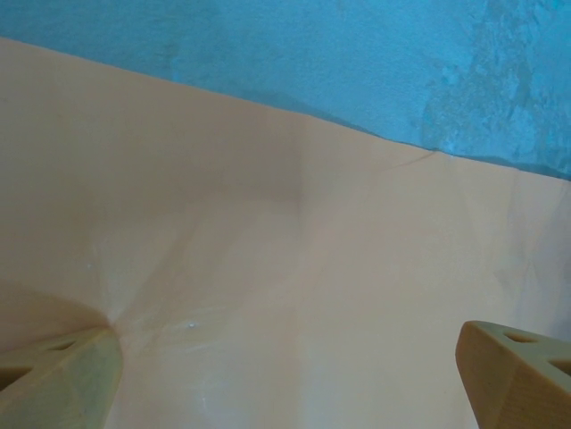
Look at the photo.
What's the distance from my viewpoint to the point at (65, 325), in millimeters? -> Somewhere near 89 mm.
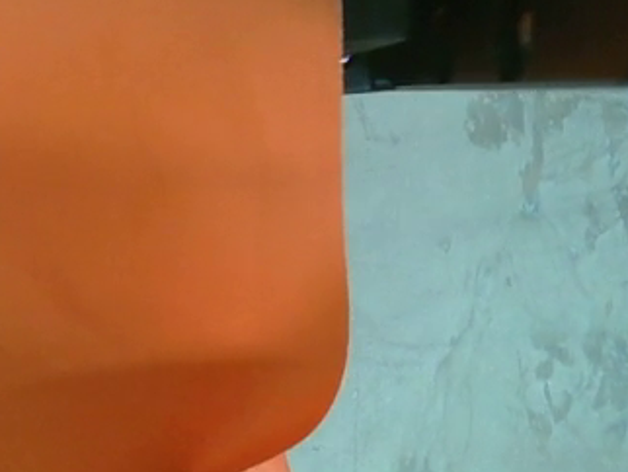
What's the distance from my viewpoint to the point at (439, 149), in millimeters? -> Somewhere near 328 mm.
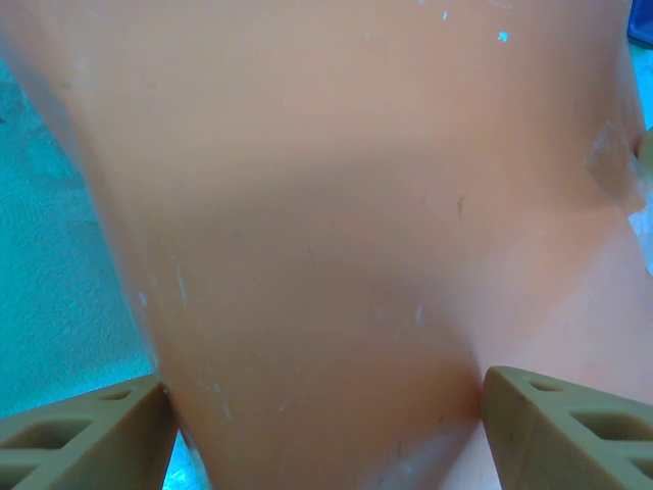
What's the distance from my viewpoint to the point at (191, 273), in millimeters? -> Somewhere near 80 mm.
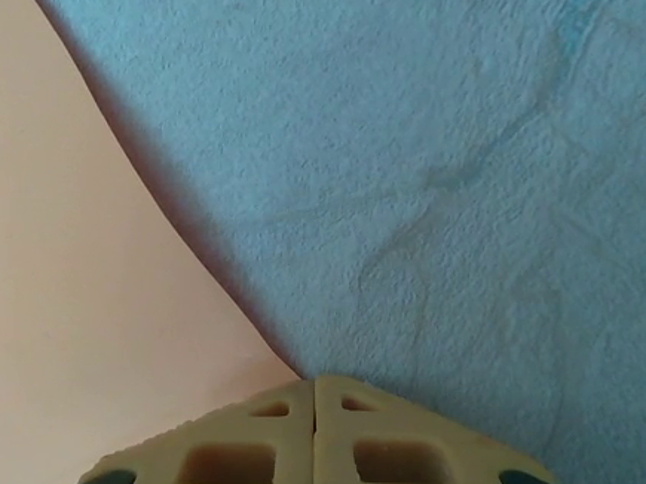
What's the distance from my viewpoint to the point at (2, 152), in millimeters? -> Somewhere near 100 mm.
